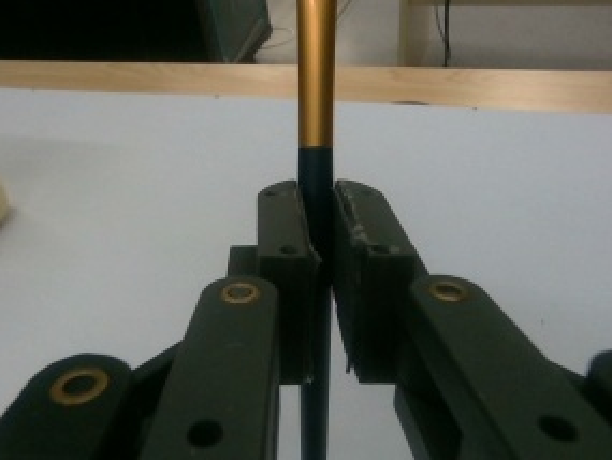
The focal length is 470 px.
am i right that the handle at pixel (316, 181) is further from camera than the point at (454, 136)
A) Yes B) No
B
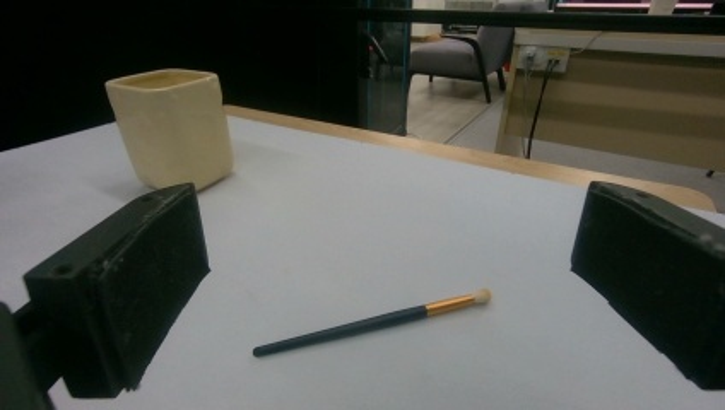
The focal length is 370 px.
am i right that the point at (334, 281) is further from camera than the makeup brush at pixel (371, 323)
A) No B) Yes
B
